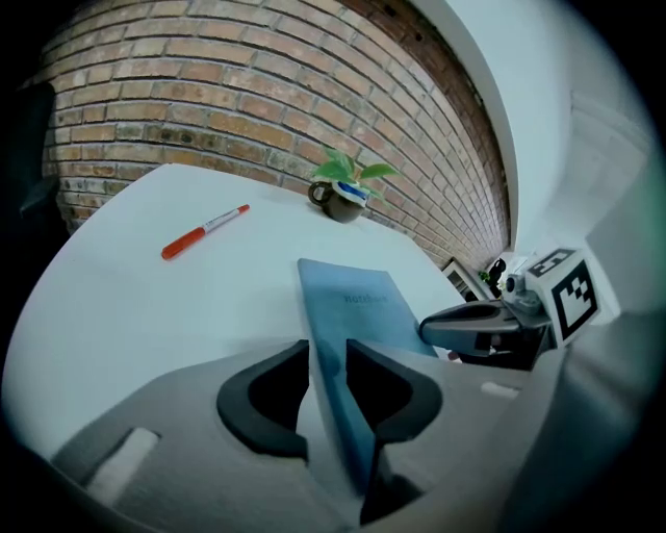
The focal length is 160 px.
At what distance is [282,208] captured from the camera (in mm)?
268

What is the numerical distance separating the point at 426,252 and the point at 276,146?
102.3 cm

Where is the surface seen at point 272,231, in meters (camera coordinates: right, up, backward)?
(-0.077, 0.044, -0.203)

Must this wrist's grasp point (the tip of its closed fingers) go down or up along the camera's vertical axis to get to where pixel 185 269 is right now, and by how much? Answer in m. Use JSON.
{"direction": "up", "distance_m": 0.049}

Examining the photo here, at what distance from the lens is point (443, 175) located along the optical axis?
0.564 metres

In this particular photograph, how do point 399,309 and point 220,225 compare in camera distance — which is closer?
point 220,225

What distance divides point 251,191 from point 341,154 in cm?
18.2

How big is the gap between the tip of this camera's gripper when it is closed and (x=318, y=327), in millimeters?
23

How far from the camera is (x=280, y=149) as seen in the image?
367 millimetres

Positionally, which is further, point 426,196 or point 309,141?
point 426,196

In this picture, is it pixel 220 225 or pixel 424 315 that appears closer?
pixel 220 225

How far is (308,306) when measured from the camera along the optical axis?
13.9 cm

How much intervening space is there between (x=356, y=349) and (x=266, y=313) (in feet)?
0.243

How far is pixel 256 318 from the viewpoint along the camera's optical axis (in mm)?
112

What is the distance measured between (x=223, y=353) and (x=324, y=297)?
9.8 centimetres

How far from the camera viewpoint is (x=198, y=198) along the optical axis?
0.178 metres

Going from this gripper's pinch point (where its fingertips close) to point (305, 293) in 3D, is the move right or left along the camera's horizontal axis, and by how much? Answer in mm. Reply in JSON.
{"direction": "left", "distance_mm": 31}

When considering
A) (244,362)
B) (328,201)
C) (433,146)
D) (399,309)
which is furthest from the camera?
(433,146)

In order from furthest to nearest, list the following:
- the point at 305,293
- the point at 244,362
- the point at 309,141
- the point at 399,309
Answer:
the point at 309,141 → the point at 399,309 → the point at 305,293 → the point at 244,362

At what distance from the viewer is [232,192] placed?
232mm

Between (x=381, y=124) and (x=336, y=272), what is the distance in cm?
50.2

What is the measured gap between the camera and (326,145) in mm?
392

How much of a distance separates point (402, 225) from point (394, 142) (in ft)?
1.267

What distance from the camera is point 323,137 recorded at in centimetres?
37.5

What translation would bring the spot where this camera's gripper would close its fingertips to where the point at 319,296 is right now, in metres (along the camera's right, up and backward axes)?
(-0.017, 0.022, -0.042)

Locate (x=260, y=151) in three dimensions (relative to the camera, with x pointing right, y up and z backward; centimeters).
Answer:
(-18.6, 30.7, -35.4)

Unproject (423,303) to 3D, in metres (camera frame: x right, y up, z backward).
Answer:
(0.170, -0.072, -0.257)
